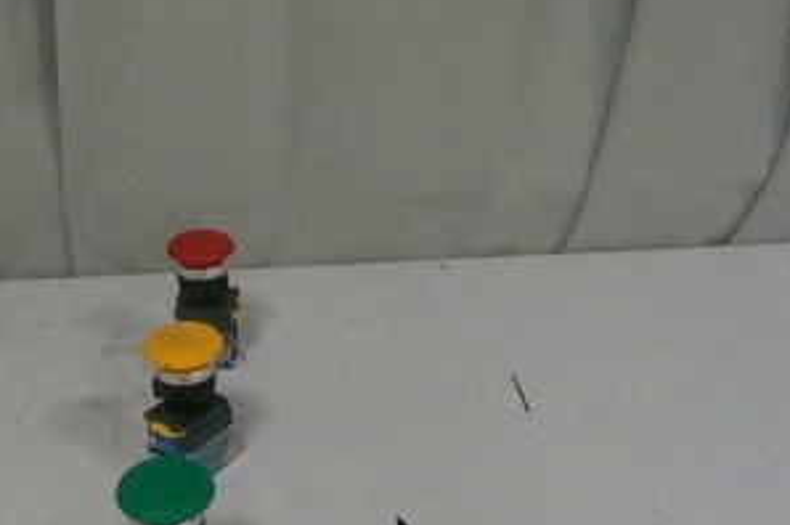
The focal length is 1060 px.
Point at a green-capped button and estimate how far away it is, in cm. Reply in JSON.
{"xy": [163, 491], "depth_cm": 40.1}
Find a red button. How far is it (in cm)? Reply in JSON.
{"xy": [200, 250], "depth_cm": 58.4}
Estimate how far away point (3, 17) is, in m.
0.601
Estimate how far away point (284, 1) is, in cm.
60.7
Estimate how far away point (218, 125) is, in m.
0.648
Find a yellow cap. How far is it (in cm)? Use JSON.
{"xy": [186, 346], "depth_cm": 49.5}
